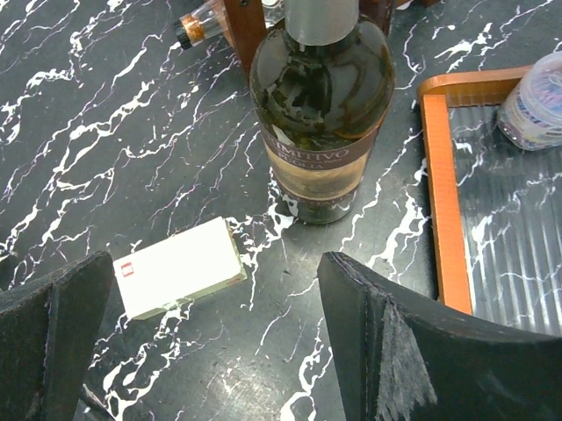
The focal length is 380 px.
[INFO] the wine bottle at (321, 70) left/right of gripper: Right.
